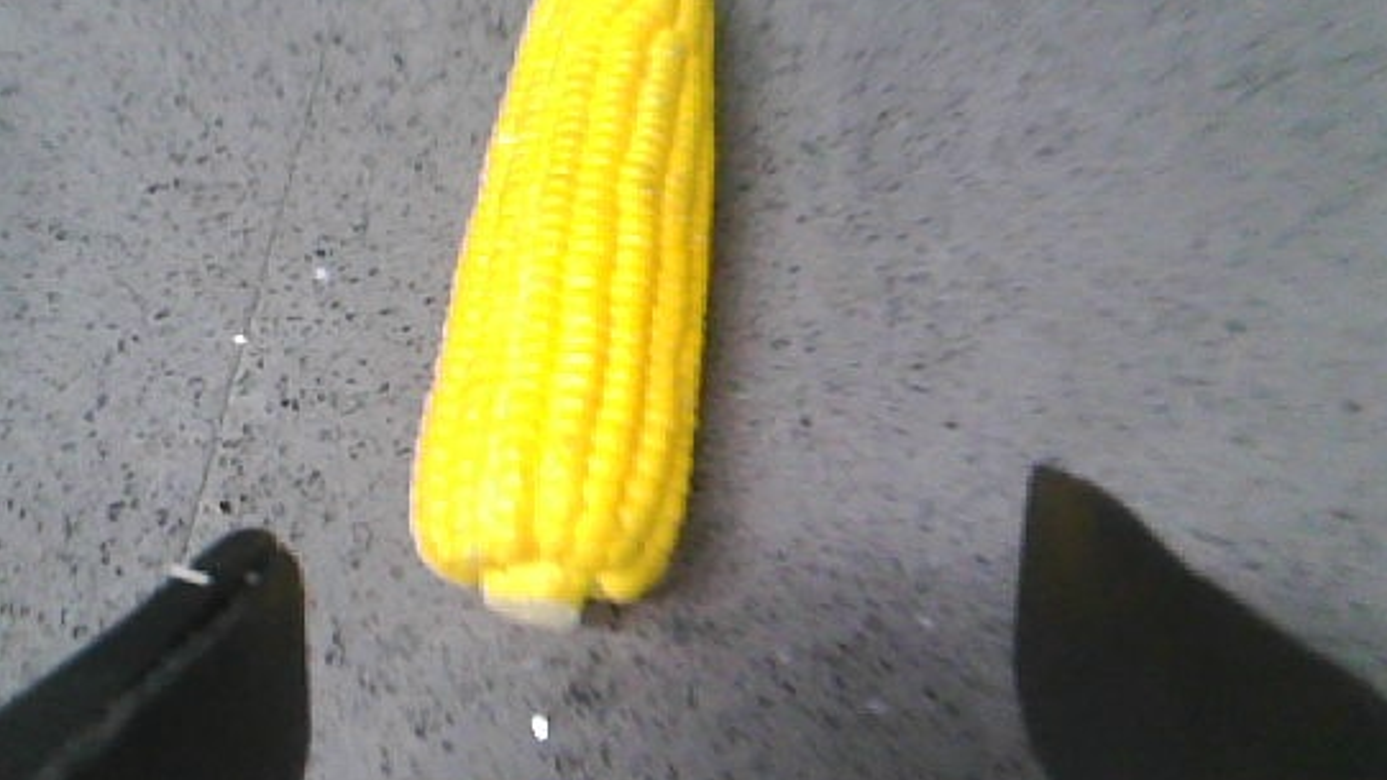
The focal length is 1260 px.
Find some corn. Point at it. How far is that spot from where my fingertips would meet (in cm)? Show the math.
Where the fingertips would meet: pixel (676, 612), depth ≈ 11.7 cm
Corn: pixel (554, 456), depth ≈ 21.7 cm
Ahead = object depth − fingertip depth = 21.7 − 11.7 = 10.0 cm
Right of the fingertips ≈ -1.9 cm
Down from the fingertips ≈ 0.1 cm
Total distance = √(ahead² + right² + down²) = √(10.0² + (-1.9)² + 0.1²) = 10.2 cm
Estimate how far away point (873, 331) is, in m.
0.276
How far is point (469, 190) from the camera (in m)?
0.297
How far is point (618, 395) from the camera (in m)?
0.225
